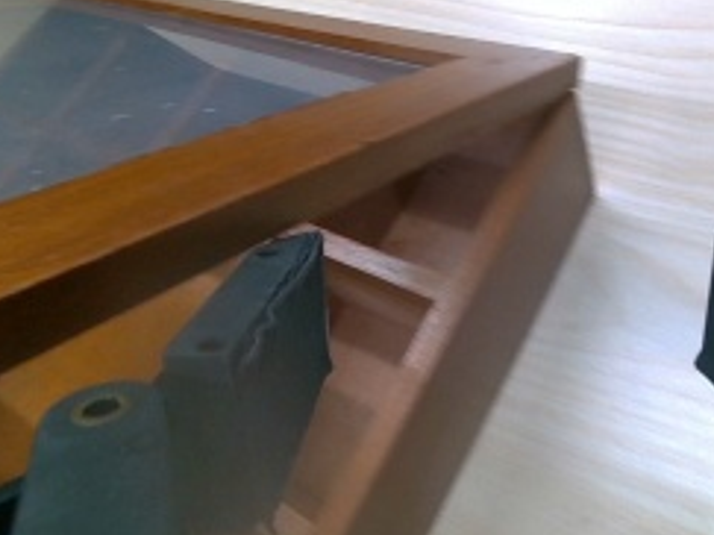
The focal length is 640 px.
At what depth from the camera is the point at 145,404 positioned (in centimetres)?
6.7

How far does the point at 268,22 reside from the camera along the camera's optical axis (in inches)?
9.22

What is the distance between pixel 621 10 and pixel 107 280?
0.761 ft

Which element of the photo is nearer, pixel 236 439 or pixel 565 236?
pixel 236 439

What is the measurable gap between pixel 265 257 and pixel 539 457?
124mm

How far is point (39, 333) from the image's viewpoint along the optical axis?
0.080 meters

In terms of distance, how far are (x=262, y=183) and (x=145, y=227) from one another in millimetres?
18

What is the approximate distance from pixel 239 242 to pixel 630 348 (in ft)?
0.438

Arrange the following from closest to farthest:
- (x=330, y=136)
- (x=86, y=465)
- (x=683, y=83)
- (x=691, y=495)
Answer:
(x=86, y=465), (x=330, y=136), (x=691, y=495), (x=683, y=83)

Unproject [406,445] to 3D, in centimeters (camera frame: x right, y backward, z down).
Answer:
(1.2, -15.3, 4.2)

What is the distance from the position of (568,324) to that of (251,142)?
0.117 meters

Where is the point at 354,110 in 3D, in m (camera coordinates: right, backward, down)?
(0.000, -0.148, -0.036)

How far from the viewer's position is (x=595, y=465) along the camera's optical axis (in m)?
0.173

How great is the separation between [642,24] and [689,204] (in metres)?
0.084

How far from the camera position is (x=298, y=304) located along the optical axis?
3.35 inches

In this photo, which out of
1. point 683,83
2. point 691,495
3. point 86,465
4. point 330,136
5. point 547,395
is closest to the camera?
point 86,465

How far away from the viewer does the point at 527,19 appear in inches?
10.17

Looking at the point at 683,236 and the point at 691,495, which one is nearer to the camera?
the point at 691,495

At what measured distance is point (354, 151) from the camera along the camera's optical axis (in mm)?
112

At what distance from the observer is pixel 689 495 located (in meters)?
0.159

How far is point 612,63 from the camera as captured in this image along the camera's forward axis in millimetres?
230

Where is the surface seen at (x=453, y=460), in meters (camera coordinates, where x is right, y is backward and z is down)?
(0.028, -0.183, 0.055)

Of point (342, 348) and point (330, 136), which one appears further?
point (342, 348)
